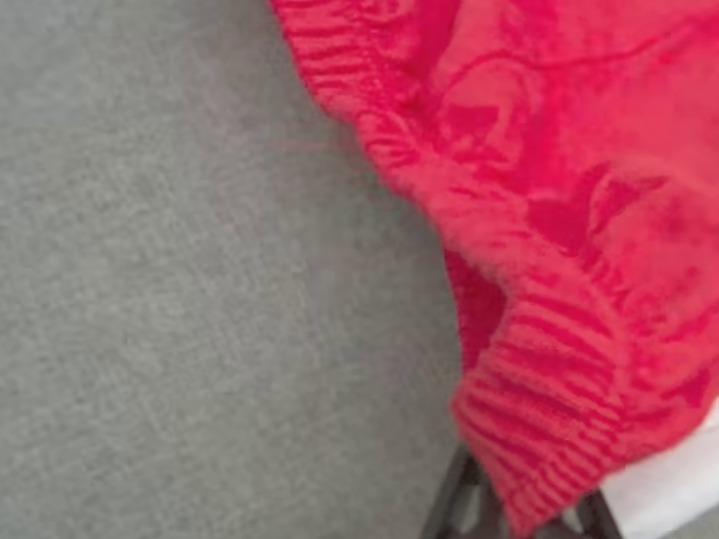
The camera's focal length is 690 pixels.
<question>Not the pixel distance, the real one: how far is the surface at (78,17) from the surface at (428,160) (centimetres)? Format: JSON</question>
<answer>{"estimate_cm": 10.1}</answer>
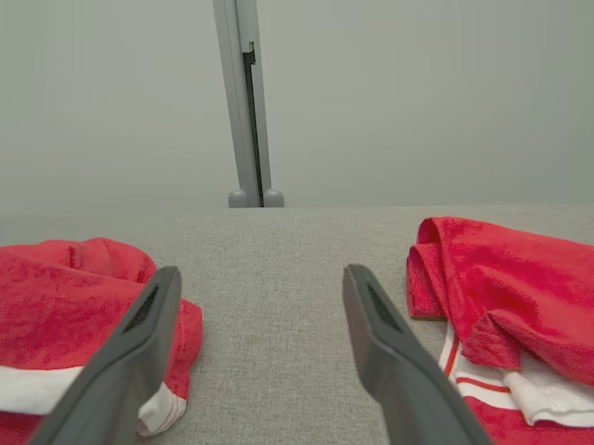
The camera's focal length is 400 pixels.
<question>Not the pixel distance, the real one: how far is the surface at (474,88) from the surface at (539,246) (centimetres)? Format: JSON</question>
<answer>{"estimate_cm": 47.8}</answer>
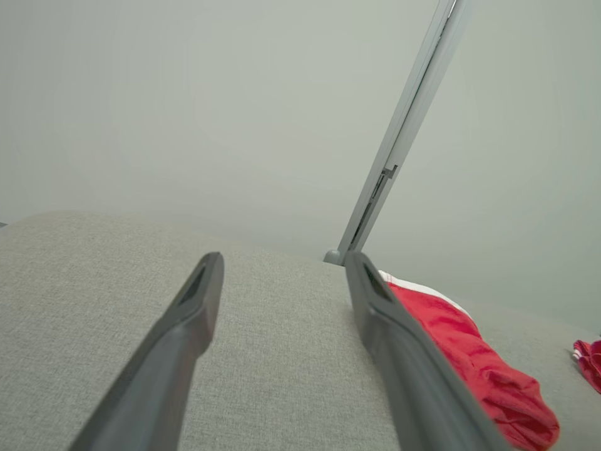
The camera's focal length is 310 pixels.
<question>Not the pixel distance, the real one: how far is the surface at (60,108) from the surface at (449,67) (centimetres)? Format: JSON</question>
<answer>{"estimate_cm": 87.9}</answer>
